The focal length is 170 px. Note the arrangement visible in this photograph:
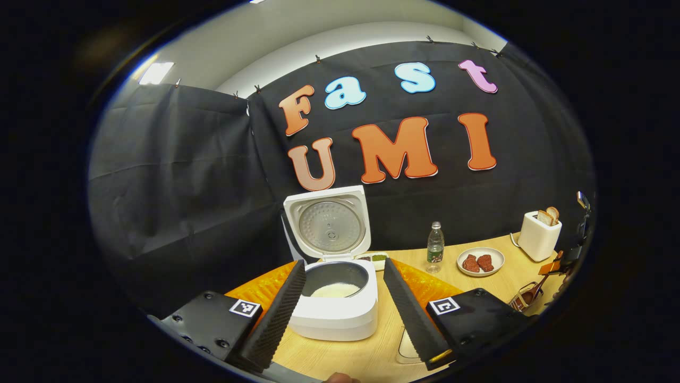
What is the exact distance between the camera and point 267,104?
1.077m

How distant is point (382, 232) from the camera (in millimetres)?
844

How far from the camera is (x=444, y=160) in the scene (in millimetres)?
622

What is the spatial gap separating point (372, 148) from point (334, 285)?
2.253ft

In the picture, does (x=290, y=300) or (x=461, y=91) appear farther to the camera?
(x=461, y=91)

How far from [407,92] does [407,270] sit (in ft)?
2.730

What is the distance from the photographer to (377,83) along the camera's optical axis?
674 millimetres

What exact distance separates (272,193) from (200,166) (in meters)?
0.609

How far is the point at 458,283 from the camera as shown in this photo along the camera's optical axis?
40.0 cm

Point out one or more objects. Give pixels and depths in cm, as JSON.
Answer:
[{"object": "white rice cooker", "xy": [334, 319], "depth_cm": 22.2}]

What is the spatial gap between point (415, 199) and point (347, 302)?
61.0 cm

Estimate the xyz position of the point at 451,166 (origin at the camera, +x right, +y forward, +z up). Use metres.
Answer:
(0.491, 0.610, 0.135)

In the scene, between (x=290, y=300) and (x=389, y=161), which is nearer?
(x=290, y=300)

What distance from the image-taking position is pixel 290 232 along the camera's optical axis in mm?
1224

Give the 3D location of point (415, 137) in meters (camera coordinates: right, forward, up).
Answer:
(0.342, 0.659, 0.286)

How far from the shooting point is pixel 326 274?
0.504 m

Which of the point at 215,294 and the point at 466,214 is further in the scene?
the point at 466,214

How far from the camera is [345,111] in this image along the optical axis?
2.655 ft
